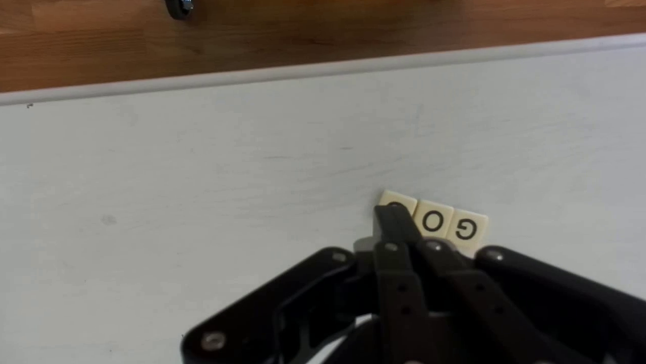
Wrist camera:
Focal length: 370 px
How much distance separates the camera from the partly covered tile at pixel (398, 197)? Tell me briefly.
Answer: Looks like 7.8 inches.
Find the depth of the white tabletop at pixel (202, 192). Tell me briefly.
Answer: 7.9 inches.
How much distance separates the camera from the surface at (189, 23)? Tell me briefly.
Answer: The camera is 29.6 inches from the surface at (189, 23).
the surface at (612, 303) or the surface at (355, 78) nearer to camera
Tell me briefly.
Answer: The surface at (612, 303) is nearer.
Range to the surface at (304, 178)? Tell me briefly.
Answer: Close to 7.8 inches.
